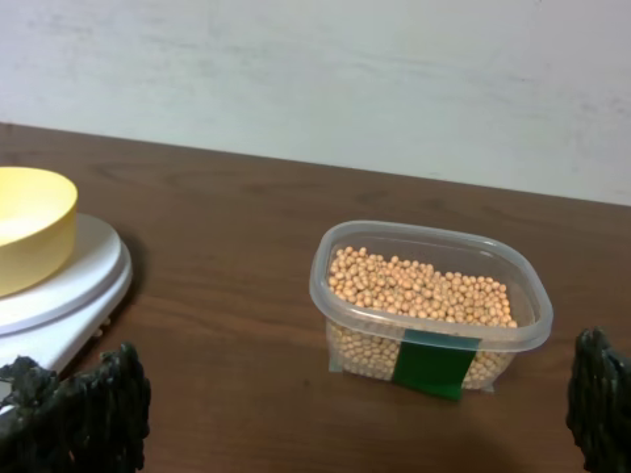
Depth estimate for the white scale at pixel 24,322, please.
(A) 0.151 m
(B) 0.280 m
(B)
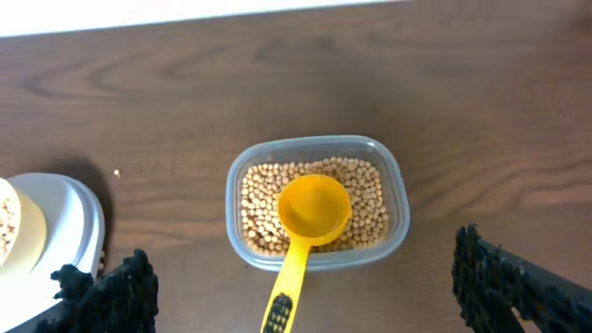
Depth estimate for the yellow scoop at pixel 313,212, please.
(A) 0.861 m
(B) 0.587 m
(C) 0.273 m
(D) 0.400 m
(C)
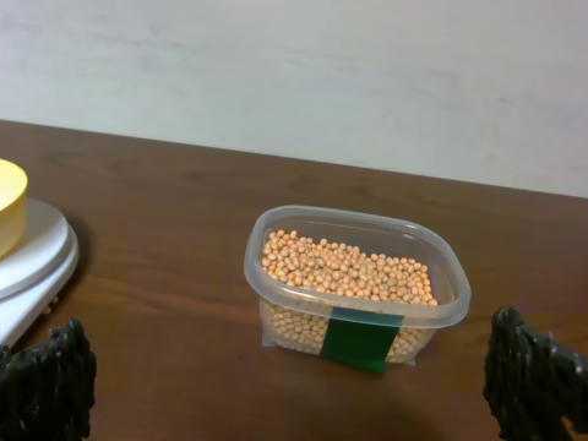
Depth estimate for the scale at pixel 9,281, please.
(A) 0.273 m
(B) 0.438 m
(A)
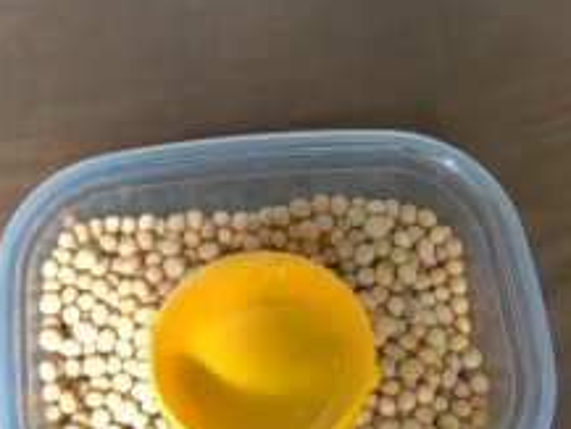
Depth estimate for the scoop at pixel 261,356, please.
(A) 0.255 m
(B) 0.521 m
(A)
